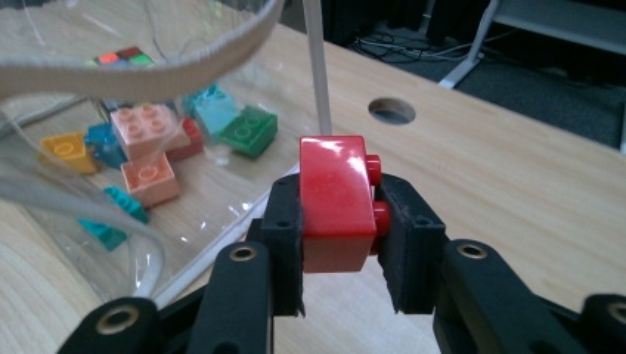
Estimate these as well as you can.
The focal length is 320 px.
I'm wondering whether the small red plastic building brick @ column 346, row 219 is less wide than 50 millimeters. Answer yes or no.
yes

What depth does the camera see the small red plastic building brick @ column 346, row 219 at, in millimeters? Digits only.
85

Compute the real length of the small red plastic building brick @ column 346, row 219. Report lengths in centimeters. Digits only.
4.2

